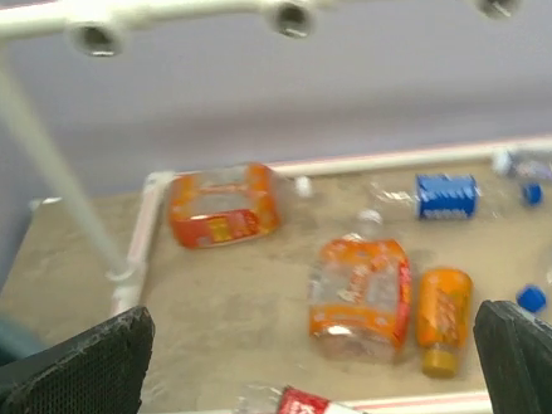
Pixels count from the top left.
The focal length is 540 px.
Quick one: the point at 22,135 or the point at 478,249, which is farther out from the camera? Tell me briefly.
=> My answer is the point at 478,249.
Is the point at 172,232 farther from the camera than the point at 416,313, or is it the other way around? Tell me briefly.
=> The more distant is the point at 172,232.
Now determine: the point at 404,145 or the point at 226,336, which is farther from the camera? Tell me briefly.
=> The point at 404,145 is further.
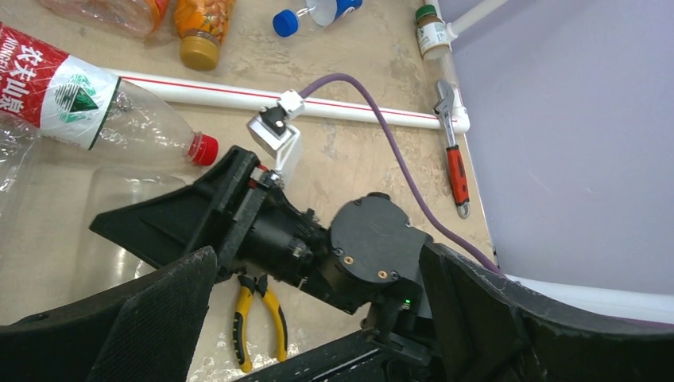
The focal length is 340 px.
Quick one: the point at 357,236 or the point at 451,193, which is farther out from the camera? Tell me briefly.
=> My answer is the point at 451,193.
Is the point at 478,35 farther from the camera than the point at 168,156, or is it the other way around? Tell me briefly.
=> The more distant is the point at 478,35.
Now determine: the point at 203,17 or the point at 378,267, which is farther from the camera? Tell me briefly.
=> The point at 203,17 is further.
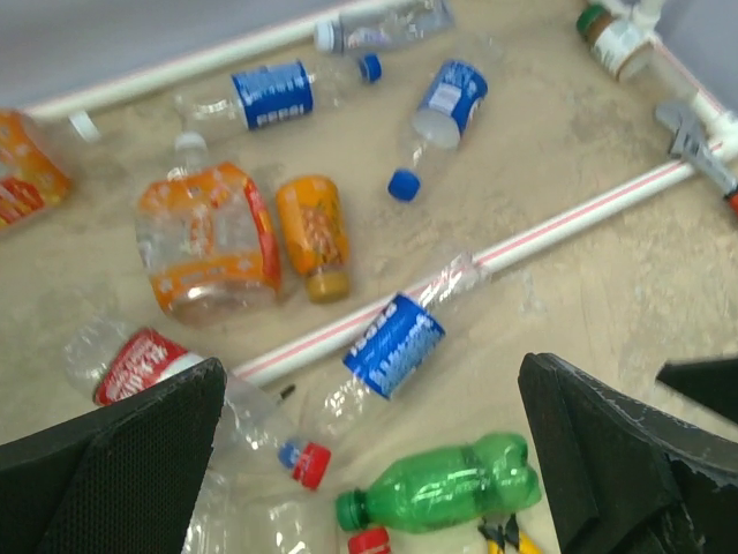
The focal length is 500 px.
Quick one: the point at 489,351 or the point at 204,424, which is farther out from the camera? Tell me briefly.
=> My answer is the point at 489,351.
Is the point at 712,224 farther from the camera than the point at 708,524, or is it the other way around? Tell me briefly.
=> The more distant is the point at 712,224.
Now determine: the point at 489,315 or the point at 589,390, which is farther from the camera? Tell me briefly.
=> The point at 489,315 is further.
